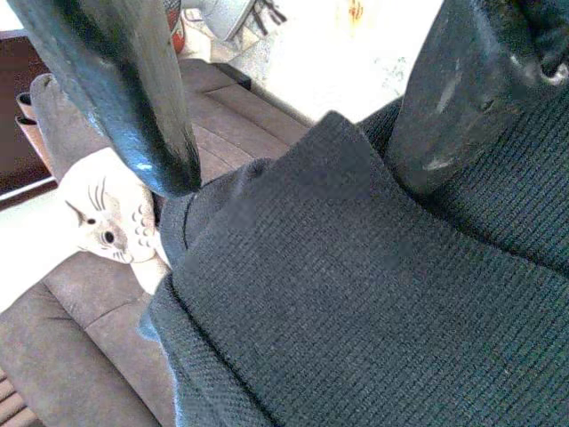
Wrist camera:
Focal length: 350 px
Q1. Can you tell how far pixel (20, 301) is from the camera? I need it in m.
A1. 1.023 m

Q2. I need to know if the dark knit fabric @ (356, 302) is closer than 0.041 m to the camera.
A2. no

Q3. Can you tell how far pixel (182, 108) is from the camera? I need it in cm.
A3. 8.7 cm

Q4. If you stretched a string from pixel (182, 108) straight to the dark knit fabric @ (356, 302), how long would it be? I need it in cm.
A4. 6.2 cm

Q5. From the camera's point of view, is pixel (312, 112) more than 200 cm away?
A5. no

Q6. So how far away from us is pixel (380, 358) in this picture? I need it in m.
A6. 0.075 m

